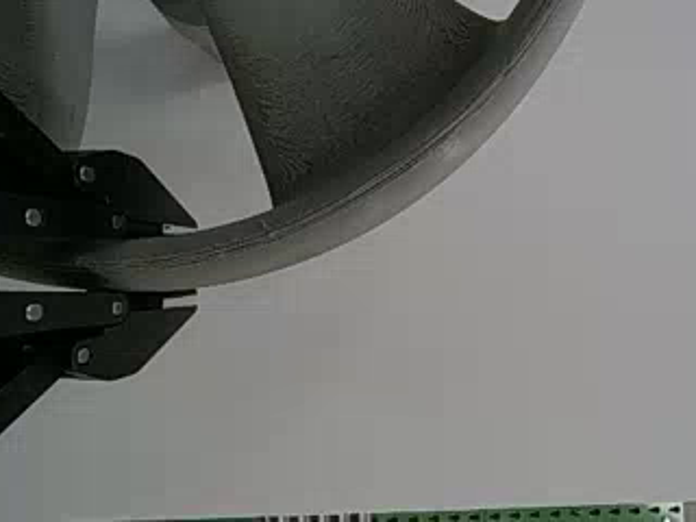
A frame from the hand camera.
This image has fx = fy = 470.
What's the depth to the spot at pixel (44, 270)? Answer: 12.5 cm.
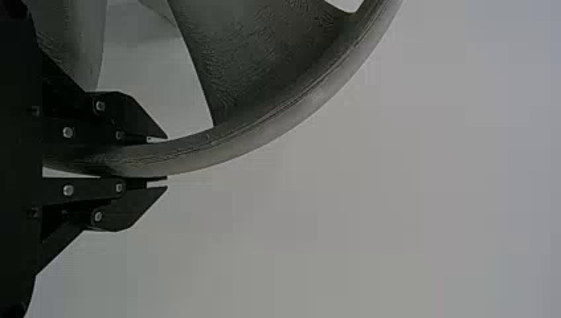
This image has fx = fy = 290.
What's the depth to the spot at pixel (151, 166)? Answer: 11.7 cm.
